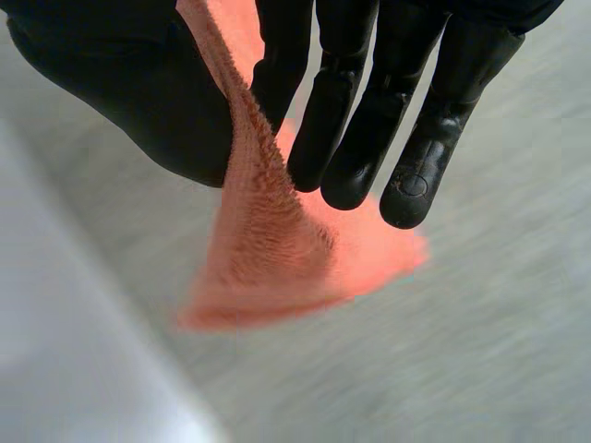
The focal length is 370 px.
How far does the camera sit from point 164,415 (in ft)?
1.889

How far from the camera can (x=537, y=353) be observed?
642 millimetres

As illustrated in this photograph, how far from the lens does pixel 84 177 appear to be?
2.120ft

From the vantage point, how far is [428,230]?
0.639m

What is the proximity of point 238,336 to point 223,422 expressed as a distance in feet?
0.530

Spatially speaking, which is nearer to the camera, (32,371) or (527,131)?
(32,371)

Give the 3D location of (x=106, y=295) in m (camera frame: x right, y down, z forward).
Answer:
(-0.327, 0.136, 0.638)

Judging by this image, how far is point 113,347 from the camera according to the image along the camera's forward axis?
572 millimetres

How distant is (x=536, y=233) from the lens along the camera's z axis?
63.6cm

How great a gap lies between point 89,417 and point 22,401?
8.7cm

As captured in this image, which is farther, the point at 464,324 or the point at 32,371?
the point at 464,324

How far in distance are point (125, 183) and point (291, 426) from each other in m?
0.530

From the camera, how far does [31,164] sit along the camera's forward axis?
64.6 centimetres

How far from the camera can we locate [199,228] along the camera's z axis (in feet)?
2.117

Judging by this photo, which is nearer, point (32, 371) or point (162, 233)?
point (32, 371)

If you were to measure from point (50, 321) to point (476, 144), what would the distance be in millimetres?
720

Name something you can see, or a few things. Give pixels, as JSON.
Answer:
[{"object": "towel", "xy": [268, 241]}]

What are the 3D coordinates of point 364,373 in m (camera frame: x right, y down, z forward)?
(0.129, 0.277, 0.648)
